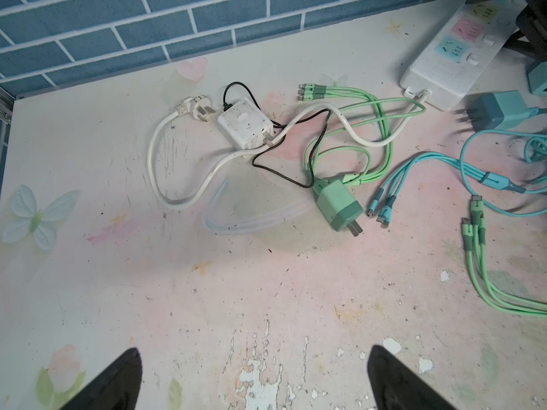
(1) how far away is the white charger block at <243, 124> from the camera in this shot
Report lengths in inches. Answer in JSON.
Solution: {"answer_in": 12.4}
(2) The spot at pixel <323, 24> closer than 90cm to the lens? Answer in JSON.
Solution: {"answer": true}
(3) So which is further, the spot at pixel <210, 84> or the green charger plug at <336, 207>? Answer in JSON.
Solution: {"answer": "spot at pixel <210, 84>"}
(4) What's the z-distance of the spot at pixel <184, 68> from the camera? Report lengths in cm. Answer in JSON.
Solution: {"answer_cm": 39.3}
